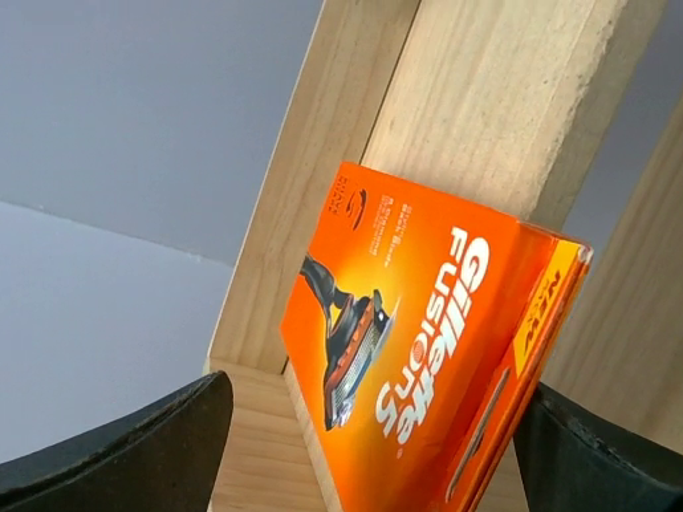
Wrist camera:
**If I wanted my jaws lined up with the orange box near (419, 372), how far would I slide sideways?**
1.3 cm to the right.

